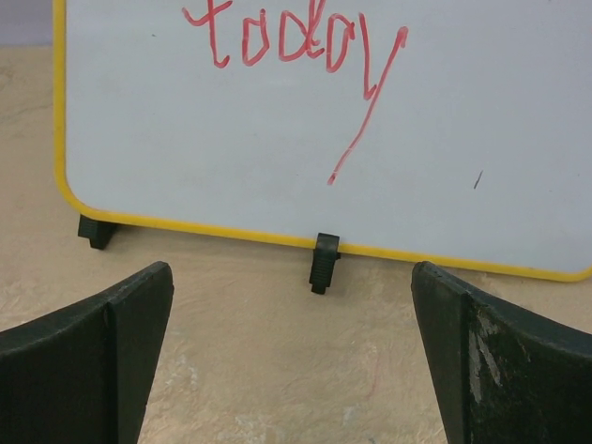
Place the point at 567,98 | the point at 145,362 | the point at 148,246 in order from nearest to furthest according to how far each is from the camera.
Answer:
the point at 145,362, the point at 567,98, the point at 148,246

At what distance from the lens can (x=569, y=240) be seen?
256mm

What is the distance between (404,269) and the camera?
0.270 m

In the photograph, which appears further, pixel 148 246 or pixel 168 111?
pixel 148 246

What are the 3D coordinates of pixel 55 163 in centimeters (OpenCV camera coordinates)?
(-13.5, -3.3, 22.8)

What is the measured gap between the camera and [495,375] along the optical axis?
3.46 inches

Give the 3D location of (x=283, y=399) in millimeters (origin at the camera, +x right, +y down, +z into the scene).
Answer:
(-7, 95, 217)

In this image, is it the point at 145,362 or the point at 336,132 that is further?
the point at 336,132

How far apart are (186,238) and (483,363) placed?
0.222 metres

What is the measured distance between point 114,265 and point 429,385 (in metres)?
0.207

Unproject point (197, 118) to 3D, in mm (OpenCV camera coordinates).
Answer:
(-55, -57, 226)

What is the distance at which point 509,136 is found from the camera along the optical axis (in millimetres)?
236

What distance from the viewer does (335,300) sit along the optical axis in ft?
0.836

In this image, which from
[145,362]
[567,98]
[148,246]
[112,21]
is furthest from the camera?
[148,246]

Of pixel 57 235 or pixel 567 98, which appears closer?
pixel 567 98

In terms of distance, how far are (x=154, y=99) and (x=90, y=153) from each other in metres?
0.048

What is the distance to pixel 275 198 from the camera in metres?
0.241

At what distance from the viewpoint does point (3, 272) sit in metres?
0.259

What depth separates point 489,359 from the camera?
91mm

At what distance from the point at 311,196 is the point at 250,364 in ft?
0.335

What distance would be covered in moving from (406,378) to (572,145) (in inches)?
6.61

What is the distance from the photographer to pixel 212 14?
0.212 metres

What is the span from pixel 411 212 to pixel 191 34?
15.9 centimetres
